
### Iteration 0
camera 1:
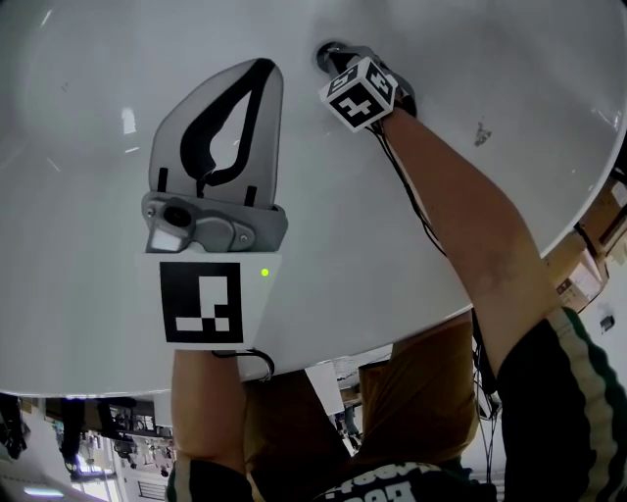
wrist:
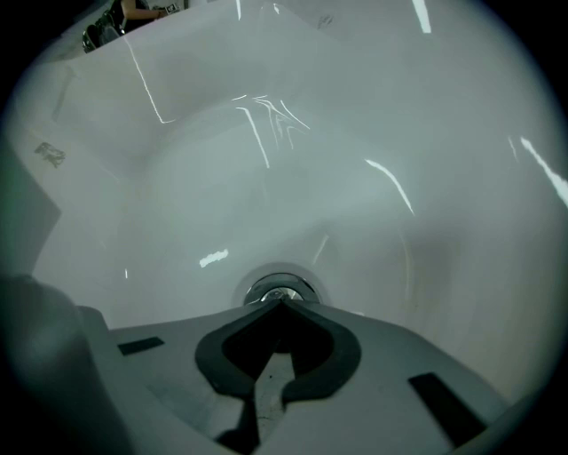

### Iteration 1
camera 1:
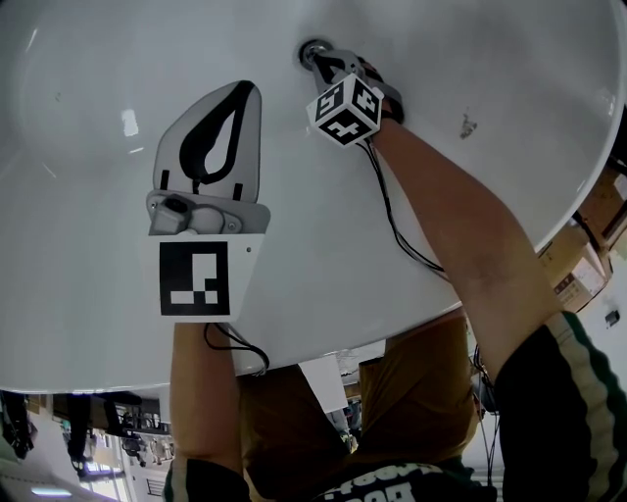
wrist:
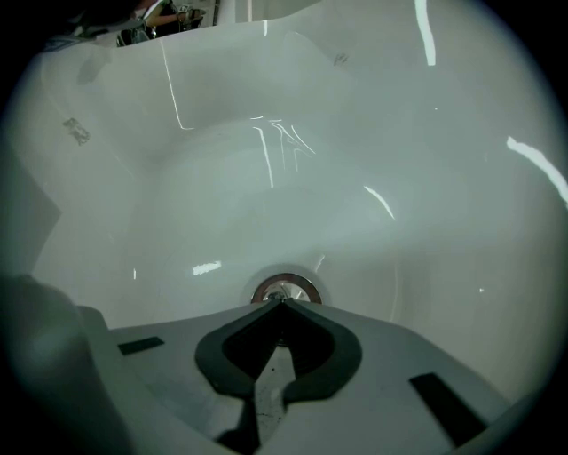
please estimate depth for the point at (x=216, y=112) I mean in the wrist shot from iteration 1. roughly 31.9 cm
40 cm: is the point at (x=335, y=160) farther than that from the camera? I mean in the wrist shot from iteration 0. no
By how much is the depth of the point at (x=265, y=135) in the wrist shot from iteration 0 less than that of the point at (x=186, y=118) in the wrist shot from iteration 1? 6.9 cm
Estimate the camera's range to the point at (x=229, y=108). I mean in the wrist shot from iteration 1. roughly 31.9 cm
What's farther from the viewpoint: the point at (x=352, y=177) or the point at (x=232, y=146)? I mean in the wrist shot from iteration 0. the point at (x=232, y=146)
